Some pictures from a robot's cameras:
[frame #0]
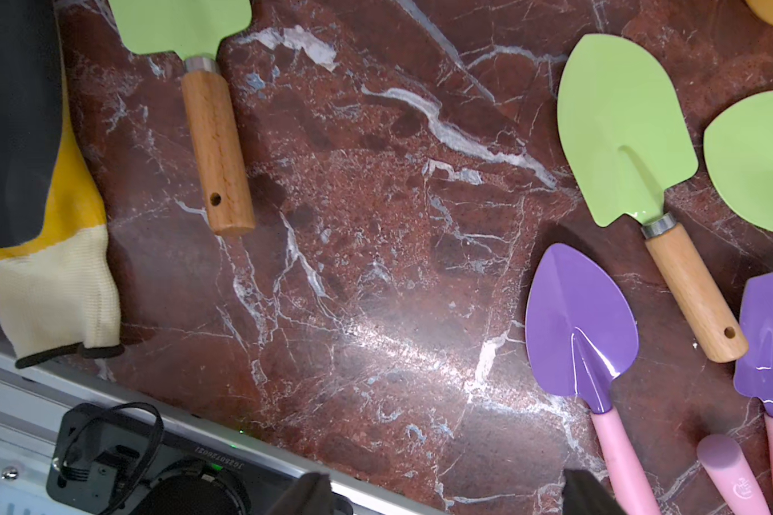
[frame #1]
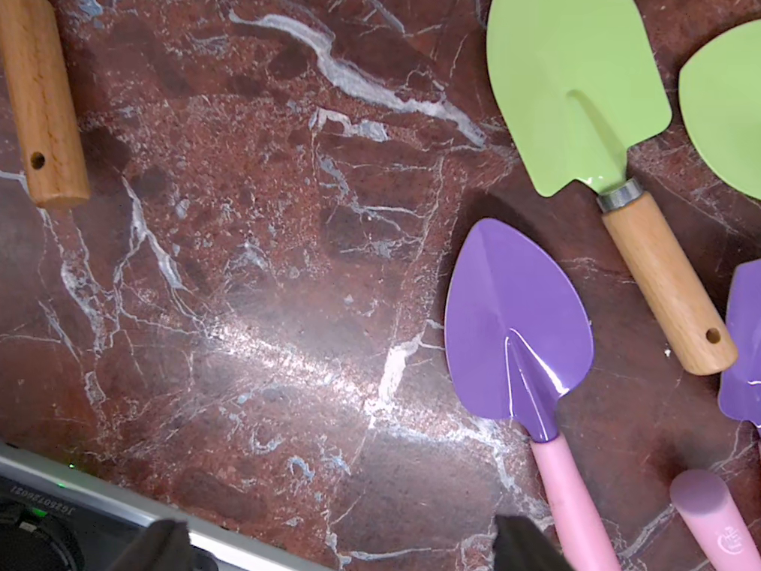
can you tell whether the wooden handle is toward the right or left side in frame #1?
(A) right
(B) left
(A)
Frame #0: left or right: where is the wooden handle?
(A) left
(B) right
(B)
